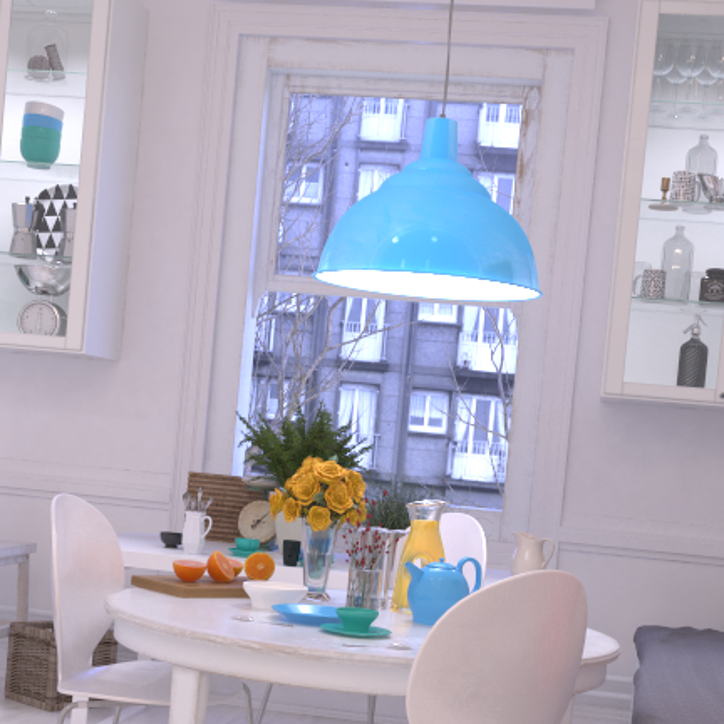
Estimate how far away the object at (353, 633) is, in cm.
302.2
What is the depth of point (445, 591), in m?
3.245
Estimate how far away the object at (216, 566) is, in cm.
358.9
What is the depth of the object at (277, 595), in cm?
333.4
